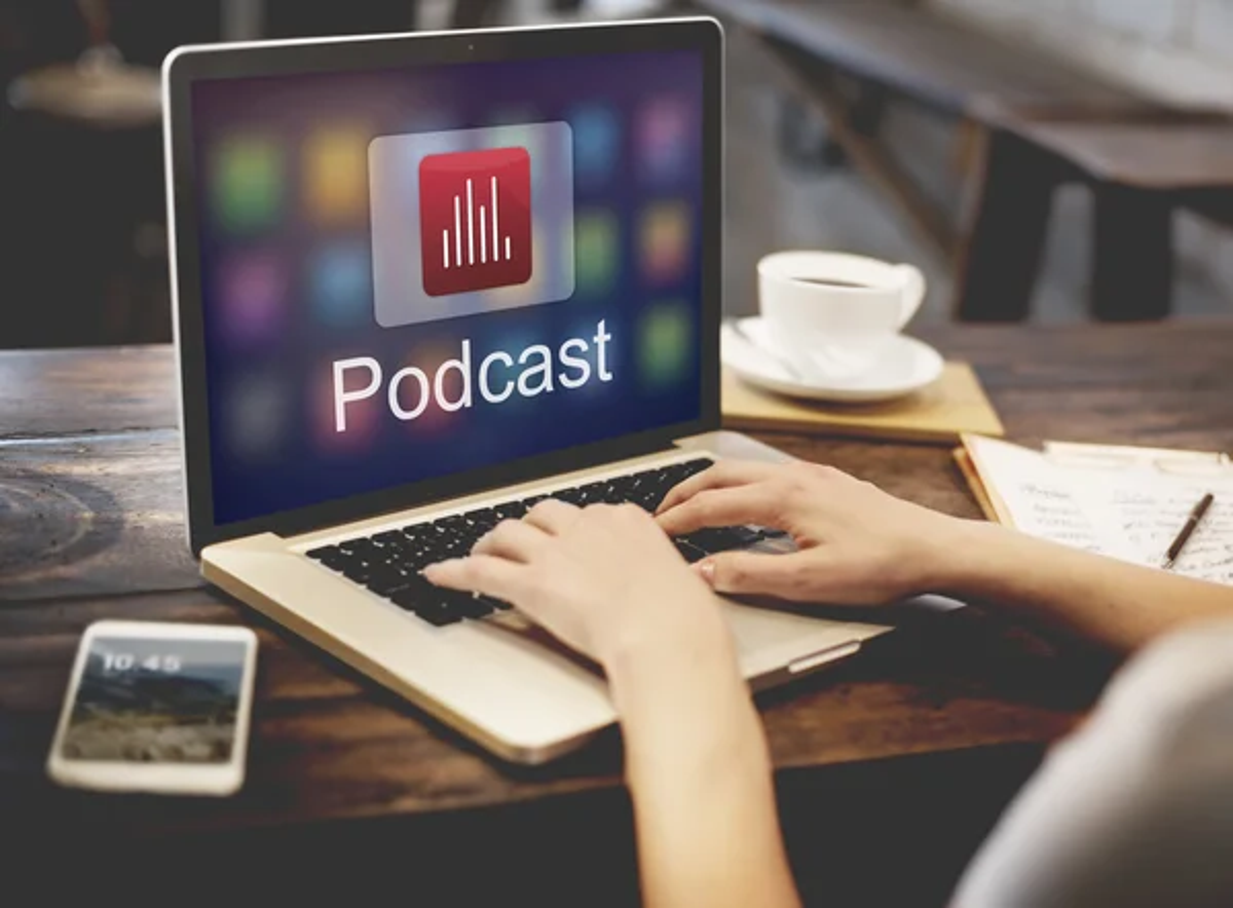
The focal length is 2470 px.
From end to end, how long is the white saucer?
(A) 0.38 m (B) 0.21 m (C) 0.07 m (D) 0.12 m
(D)
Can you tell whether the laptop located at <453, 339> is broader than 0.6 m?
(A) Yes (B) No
(B)
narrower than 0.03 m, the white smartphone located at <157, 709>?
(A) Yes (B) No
(B)
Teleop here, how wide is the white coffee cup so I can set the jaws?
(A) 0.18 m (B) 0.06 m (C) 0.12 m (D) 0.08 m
(D)
